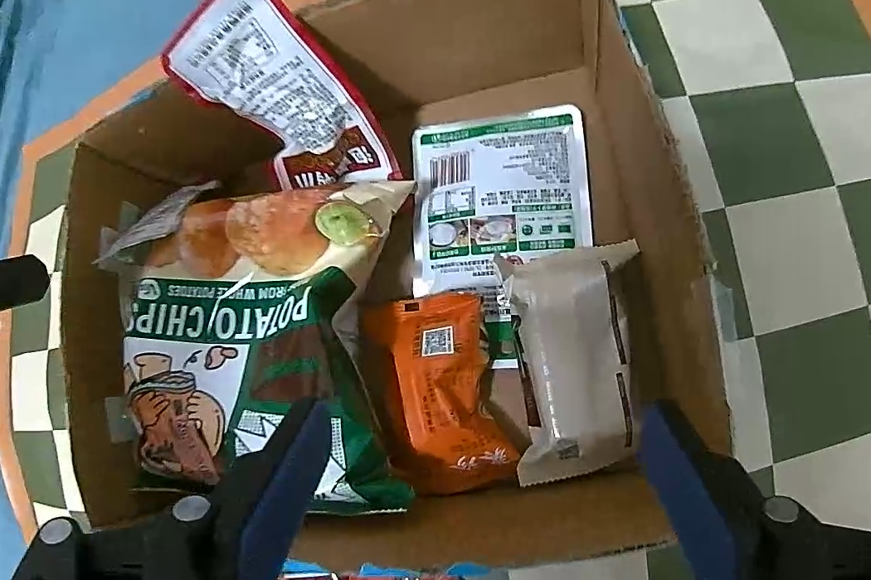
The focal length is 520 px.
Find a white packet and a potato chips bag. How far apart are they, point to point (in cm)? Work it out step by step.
White packet: pixel (568, 303), depth: about 24.0 cm
Potato chips bag: pixel (240, 288), depth: about 24.1 cm
Gap across the image: about 16.3 cm
Depth gap = 24.1 - 24.0 = 0.1 cm
Straight-line distance = sqrt(gap across the image^2 + depth gap^2) = sqrt(16.3^2 + 0.1^2) = 16.3 cm
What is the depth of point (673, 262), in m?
0.199
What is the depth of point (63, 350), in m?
0.228
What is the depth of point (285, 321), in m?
0.233
